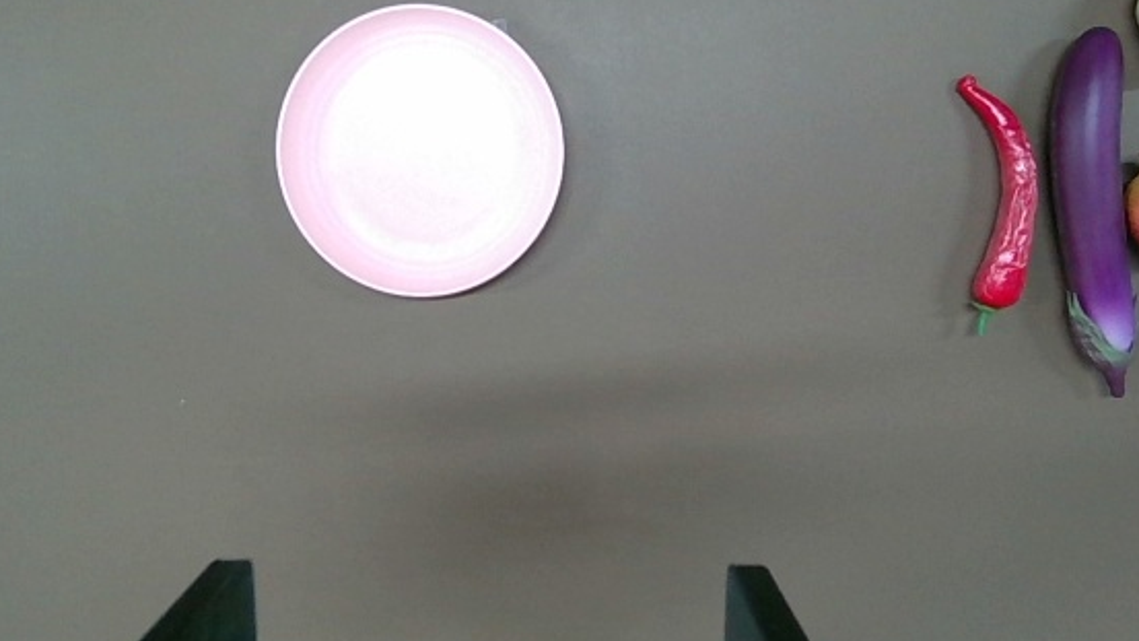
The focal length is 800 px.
width of the pink plate at (421, 147) more than 50 cm? Write 1 for yes and 0 for no. 0
To place the pink plate at (421, 147) at the red chili, would a person move it down or up in the picture? down
Moving the pink plate at (421, 147) toward the red chili: is that a move to the left or to the right in this view? right
To get the red chili onto the long glossy purple eggplant, is the required image direction down or up? up
